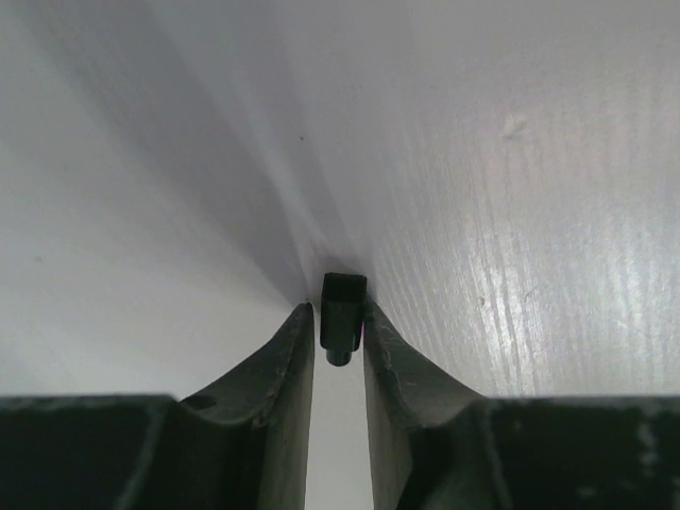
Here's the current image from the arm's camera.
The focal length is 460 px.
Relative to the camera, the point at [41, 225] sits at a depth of 140 millimetres.
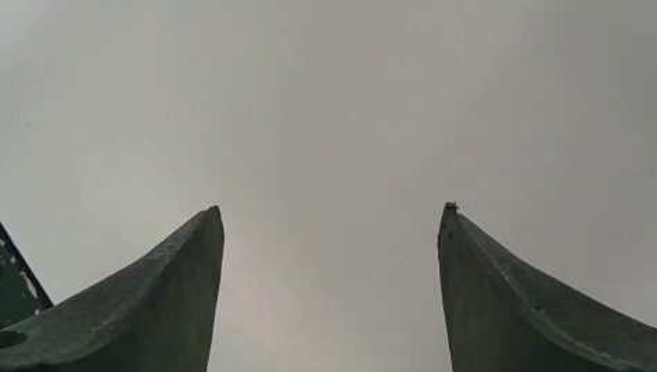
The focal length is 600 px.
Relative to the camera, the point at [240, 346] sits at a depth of 373 millimetres.
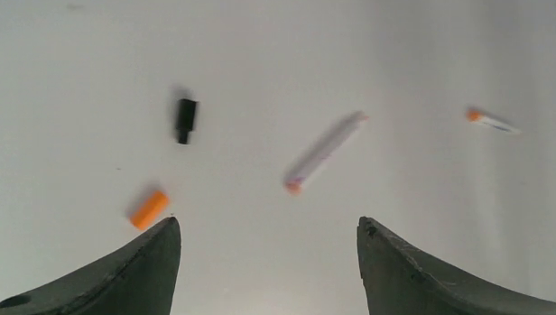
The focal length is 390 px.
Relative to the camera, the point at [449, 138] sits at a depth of 446 millimetres.
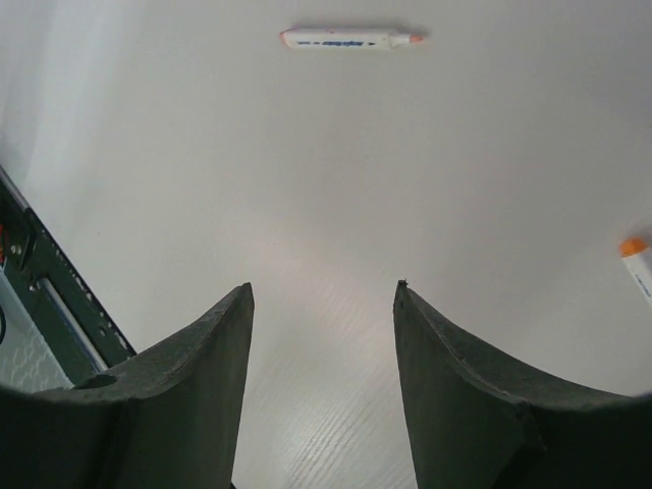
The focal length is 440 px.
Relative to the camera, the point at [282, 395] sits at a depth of 362 millimetres.
